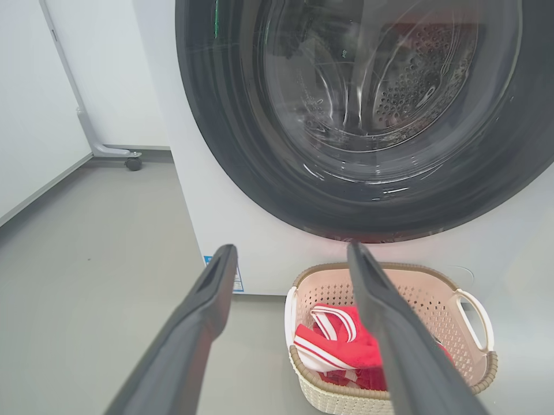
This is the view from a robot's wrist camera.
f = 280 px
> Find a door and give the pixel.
column 242, row 144
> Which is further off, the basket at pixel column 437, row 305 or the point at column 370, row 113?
The farther one is the basket at pixel column 437, row 305.
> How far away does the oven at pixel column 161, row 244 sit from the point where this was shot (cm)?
I'd need a view that shows the oven, and this one doesn't.
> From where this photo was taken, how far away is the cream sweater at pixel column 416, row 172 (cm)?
I don't see a cream sweater.
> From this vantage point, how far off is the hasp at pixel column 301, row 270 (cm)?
I don't see the hasp anywhere in the frame.
